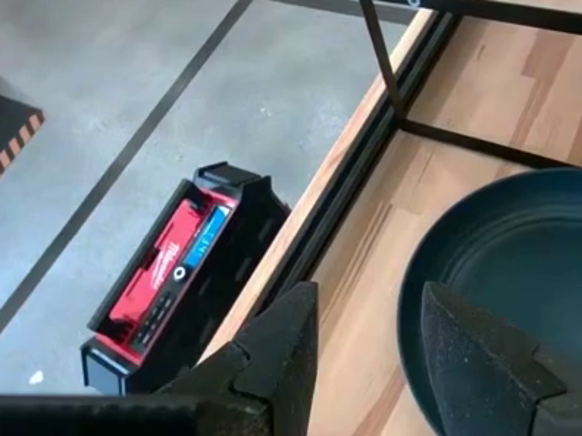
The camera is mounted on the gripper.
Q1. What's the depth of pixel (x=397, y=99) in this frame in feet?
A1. 1.2 feet

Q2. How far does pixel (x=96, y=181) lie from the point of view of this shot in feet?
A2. 6.0 feet

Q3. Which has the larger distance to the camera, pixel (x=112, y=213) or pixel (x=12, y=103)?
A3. pixel (x=12, y=103)

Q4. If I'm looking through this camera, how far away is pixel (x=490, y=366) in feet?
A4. 0.2 feet

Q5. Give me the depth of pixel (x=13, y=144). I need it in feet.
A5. 7.0 feet

